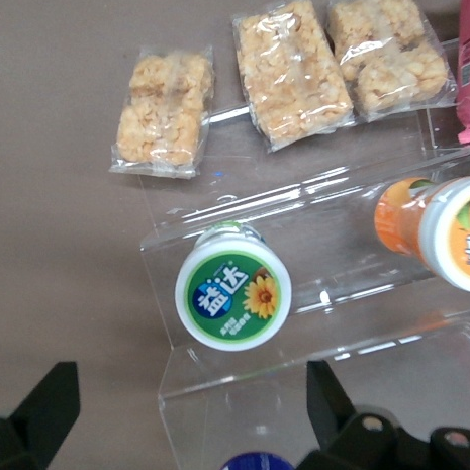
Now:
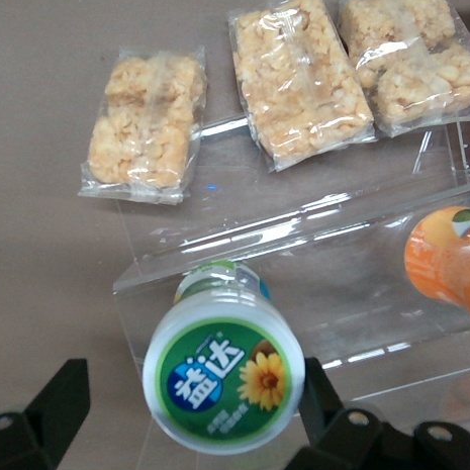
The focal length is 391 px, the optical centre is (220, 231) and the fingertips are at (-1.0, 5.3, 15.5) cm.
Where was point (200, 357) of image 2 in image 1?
[216, 279]
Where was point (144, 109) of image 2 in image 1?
[162, 100]
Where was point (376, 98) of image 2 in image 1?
[357, 89]
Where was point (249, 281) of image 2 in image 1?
[252, 233]
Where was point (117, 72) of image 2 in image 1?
[139, 68]
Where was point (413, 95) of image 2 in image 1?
[386, 87]
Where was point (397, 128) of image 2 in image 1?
[373, 115]
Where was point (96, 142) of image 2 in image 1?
[123, 127]
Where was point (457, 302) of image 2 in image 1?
[409, 250]
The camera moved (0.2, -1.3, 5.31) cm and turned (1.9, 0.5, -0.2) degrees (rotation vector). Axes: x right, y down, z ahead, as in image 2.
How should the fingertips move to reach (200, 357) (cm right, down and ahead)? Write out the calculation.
Same point in image 1: (216, 279)
Lens distortion: small
Without the rotation = (216, 279) rotated by (-1.9, -0.5, 0.2) degrees = (212, 292)
Parallax in y = 292 − 357 = -65 px
Pixels from centre = 292 − 231 = 61 px
Depth = (focal length × move down − pixels from centre × move ahead) / parallax = (391 × (-1.3) − 61 × 5.31) / (-65) = (-508.3 − 323.91) / (-65) = -832.21 / (-65) = 12.8 cm
Right of the camera = (x − centre x) × depth / focal length = (200 − 220) × 12.8 / 391 = -0.7 cm
Down from the camera = (y − centre y) × depth / focal length = (357 − 231) × 12.8 / 391 = 4.1 cm
Offset = (right, down, depth) − fingertips = (-0.7, 4.1, 12.8) − (-1.0, 5.3, 15.5) = (0.3, -1.2, -2.7) cm
Between the fingers? maybe
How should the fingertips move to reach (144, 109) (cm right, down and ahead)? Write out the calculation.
Same point in image 1: (162, 100)
Lens distortion: small
Without the rotation = (162, 100) rotated by (-1.9, -0.5, 0.2) degrees = (160, 114)
Parallax in x = 160 − 144 = 16 px
Pixels from centre = 160 − 220 = -60 px
Depth = (focal length × move right − pixels from centre × move ahead) / parallax = (391 × 0.2 − (-60) × 5.31) / 16 = (78.2 − (-318.6)) / 16 = 396.8 / 16 = 24.8 cm
Right of the camera = (x − centre x) × depth / focal length = (144 − 220) × 24.8 / 391 = -4.8 cm
Down from the camera = (y − centre y) × depth / focal length = (109 − 231) × 24.8 / 391 = -7.7 cm
Offset = (right, down, depth) − fingertips = (-4.8, -7.7, 24.8) − (-1.0, 5.3, 15.5) = (-3.8, -13.0, 9.3) cm
Between the fingers? no
